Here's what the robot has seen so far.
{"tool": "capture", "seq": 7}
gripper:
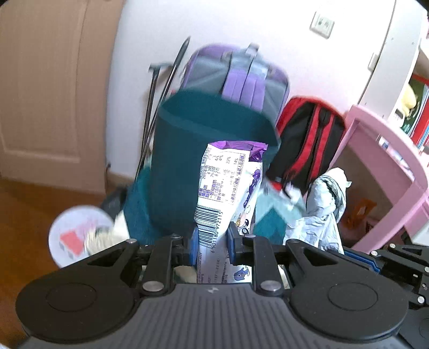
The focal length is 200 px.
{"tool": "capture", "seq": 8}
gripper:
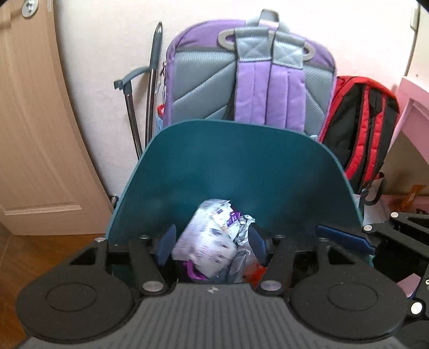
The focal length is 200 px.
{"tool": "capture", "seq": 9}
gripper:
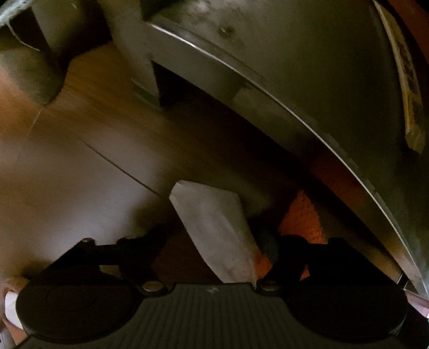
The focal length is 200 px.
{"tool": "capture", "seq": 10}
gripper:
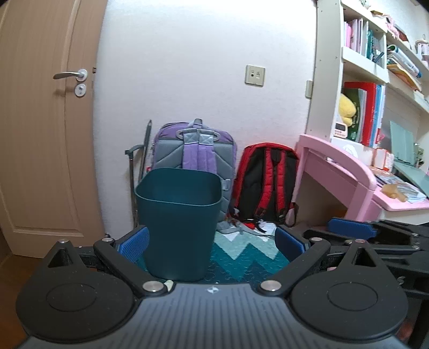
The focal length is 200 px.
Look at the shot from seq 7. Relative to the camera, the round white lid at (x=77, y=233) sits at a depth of 0.585 m.
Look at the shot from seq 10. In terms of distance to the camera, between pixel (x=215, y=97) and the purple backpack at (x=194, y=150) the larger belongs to pixel (x=215, y=97).
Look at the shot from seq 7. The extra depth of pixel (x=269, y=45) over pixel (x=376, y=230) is 0.167 m.
